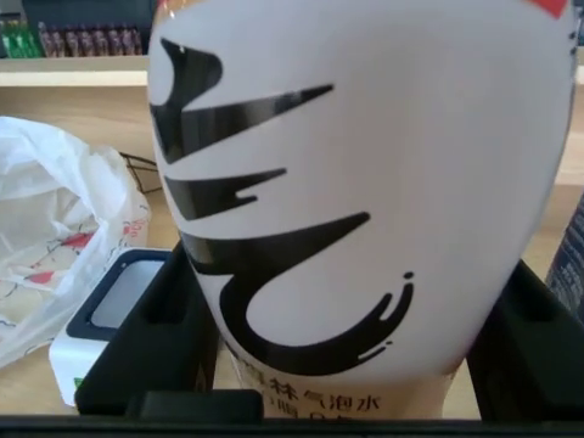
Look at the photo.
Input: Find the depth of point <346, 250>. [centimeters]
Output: 6.2
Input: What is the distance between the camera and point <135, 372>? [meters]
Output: 0.069
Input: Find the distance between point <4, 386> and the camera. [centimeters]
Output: 30.9
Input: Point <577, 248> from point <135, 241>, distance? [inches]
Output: 15.6
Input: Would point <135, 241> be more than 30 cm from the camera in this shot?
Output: yes
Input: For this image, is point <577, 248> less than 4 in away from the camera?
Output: no
